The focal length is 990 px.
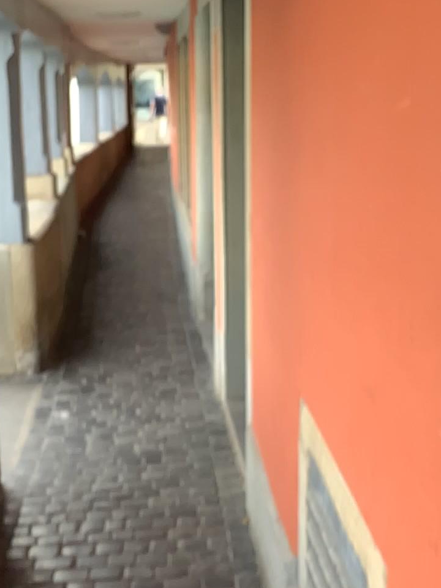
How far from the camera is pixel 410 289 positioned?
4.73 ft

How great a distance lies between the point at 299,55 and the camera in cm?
230

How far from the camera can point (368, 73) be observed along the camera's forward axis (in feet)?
5.41

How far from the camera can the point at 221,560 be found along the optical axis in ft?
10.6

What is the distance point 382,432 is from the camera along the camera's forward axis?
165 centimetres

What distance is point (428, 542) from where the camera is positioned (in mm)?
1362

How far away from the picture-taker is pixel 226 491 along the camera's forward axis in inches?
151

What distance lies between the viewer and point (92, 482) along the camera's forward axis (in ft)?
12.9

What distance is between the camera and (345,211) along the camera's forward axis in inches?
74.7
